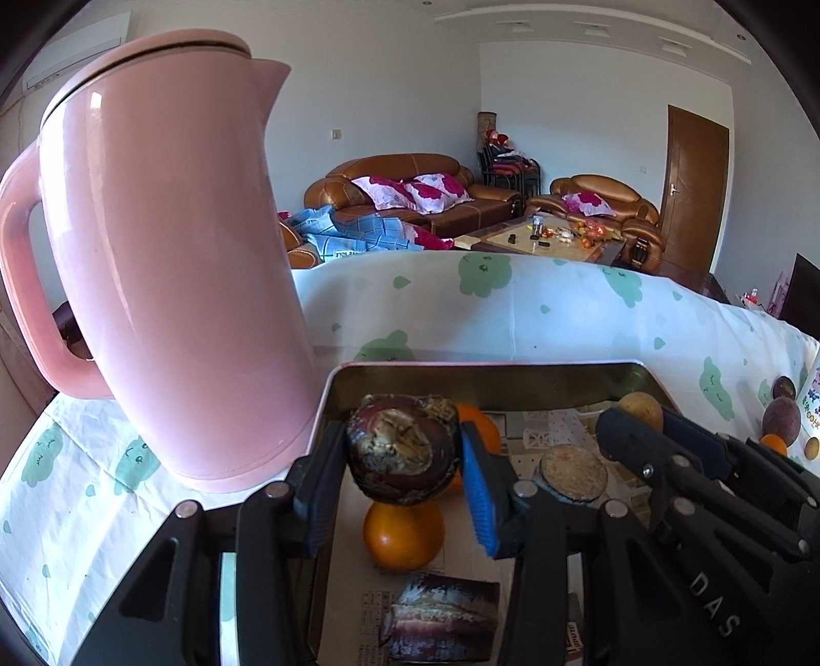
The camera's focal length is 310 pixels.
Operator: Give your best guess for how wide the dark brown wrinkled fruit located at (x=403, y=440) is. In cm, please.
Robot: Looks like 3.9cm.
Operator: How far does the orange located at (x=403, y=537) lie from the point of view of this shot? In cm, please.
Robot: 10.7cm from the camera.
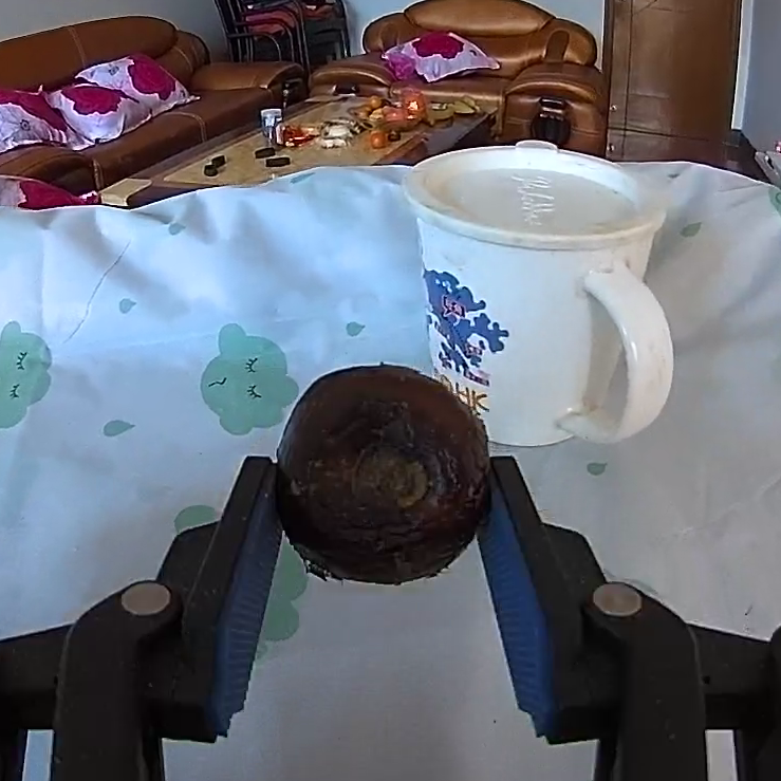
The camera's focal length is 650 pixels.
Operator: Give your best guess for how wide the dark brown round fruit is. In cm, please.
Robot: Looks like 3.6cm.
Operator: How far does the mug lie from the point of view of this shot? In cm, please.
Robot: 19.9cm from the camera.
